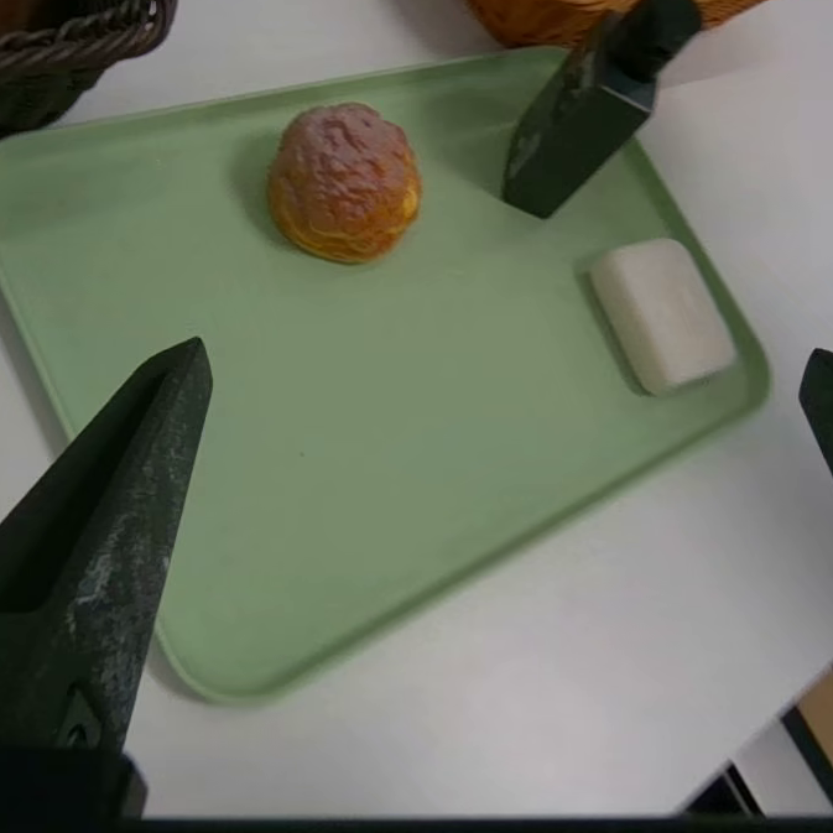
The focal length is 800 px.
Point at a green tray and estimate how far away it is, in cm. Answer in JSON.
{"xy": [435, 416], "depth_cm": 39.1}
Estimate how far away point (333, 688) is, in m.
0.329
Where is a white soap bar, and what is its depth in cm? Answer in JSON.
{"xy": [655, 296], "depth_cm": 44.0}
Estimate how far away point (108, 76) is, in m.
0.393
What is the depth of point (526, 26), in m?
0.485
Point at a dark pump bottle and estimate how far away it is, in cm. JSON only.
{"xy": [588, 113], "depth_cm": 38.9}
